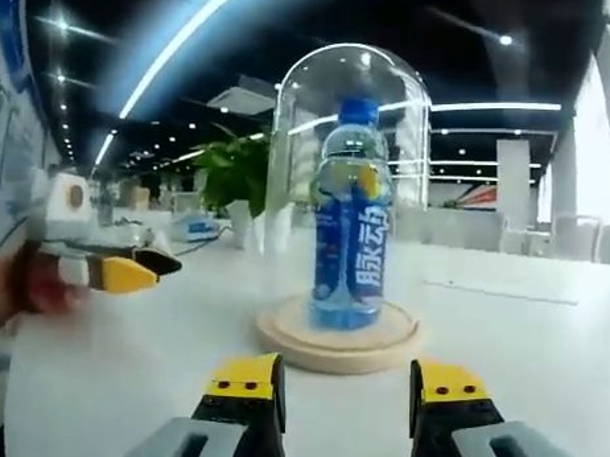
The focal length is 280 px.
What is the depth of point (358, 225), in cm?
23.0
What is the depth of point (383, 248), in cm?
25.0
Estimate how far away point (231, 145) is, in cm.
57.8
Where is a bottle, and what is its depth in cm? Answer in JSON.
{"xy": [353, 182], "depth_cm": 22.8}
